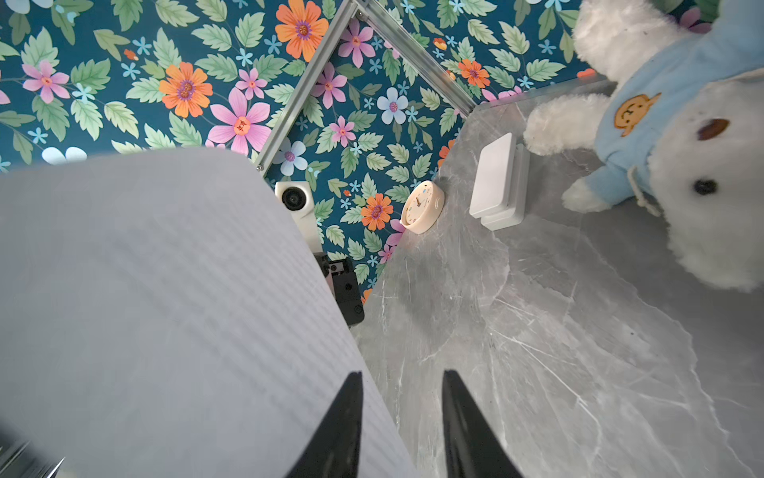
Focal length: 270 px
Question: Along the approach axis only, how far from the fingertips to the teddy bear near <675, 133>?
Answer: Around 15.2 centimetres

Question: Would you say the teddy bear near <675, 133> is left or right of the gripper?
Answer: Right

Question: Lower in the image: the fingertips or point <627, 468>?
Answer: Point <627, 468>

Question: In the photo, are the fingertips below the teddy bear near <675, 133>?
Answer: Yes

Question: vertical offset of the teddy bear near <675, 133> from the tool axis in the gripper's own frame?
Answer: 6.0 centimetres up

